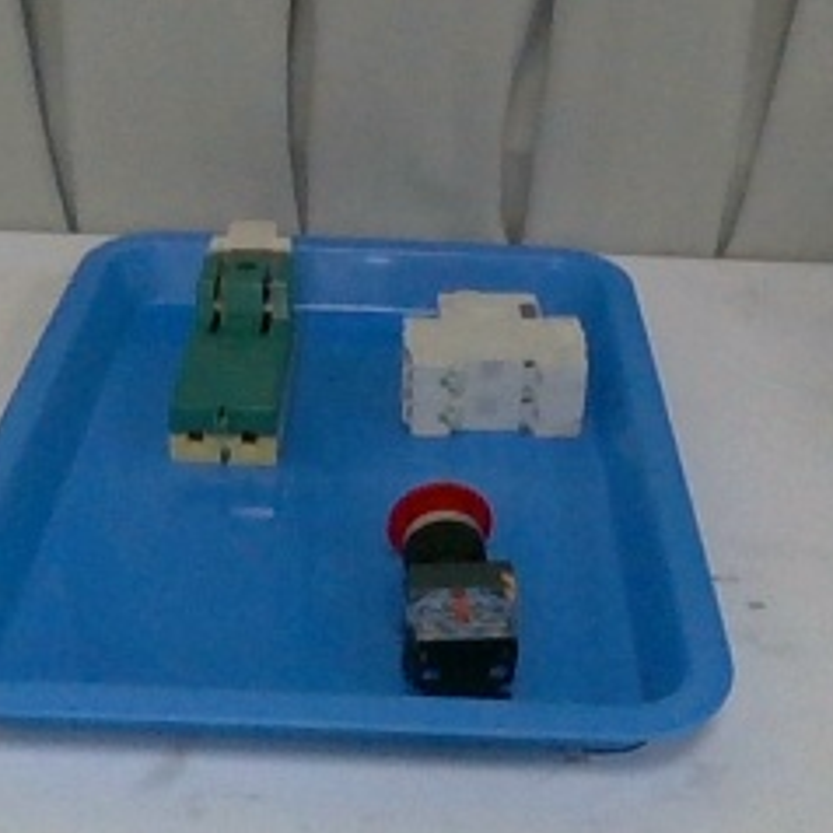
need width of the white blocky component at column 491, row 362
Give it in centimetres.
7.7 centimetres
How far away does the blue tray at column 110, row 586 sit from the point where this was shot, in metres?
0.509 metres
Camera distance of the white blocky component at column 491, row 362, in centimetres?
58.8 centimetres
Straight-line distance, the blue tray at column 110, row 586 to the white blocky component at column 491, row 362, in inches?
7.3 inches
